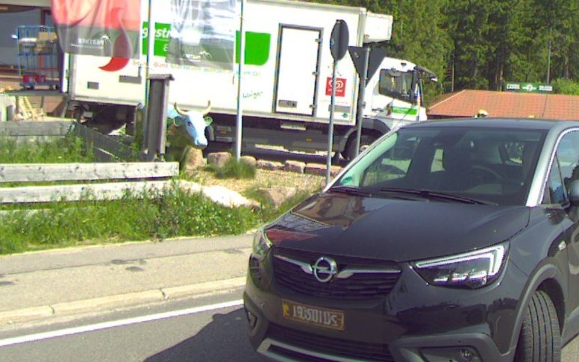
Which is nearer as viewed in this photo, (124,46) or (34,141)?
(124,46)

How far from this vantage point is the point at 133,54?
9819 mm

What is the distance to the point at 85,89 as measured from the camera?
16.8 metres

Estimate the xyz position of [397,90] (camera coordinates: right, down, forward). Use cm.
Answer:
(259, -209, 1739)

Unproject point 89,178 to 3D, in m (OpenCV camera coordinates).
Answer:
(-2.39, -0.03, 8.92)

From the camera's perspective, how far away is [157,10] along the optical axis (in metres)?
16.6

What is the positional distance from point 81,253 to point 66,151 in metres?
2.89

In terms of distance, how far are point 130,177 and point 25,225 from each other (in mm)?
1374

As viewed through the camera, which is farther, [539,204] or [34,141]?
[34,141]

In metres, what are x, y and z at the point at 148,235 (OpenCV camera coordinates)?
(-1.64, 0.60, 8.74)

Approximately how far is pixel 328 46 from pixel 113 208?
158 inches

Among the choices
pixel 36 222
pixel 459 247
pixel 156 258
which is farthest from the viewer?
pixel 36 222

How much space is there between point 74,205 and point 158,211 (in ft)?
3.24

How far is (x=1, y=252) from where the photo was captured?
24.9 ft

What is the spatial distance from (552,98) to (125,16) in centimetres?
7514

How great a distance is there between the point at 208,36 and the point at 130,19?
10.5 ft

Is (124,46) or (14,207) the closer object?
(14,207)

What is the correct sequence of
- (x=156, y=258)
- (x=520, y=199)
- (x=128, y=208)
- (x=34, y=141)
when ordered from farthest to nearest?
(x=34, y=141) → (x=128, y=208) → (x=156, y=258) → (x=520, y=199)

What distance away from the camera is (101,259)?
24.5 feet

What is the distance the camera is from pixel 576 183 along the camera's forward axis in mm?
4495

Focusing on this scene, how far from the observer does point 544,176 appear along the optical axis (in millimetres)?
4542

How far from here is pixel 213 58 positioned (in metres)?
13.0

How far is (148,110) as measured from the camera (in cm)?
955
